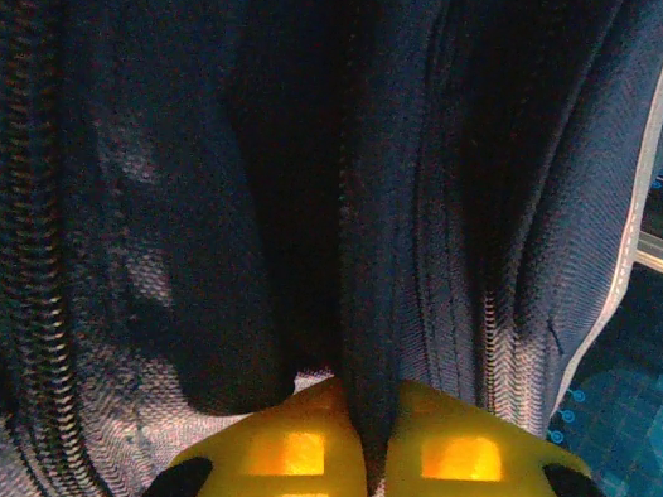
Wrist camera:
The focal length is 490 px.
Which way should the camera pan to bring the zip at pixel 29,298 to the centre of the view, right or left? left
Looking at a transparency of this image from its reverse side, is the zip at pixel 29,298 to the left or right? right
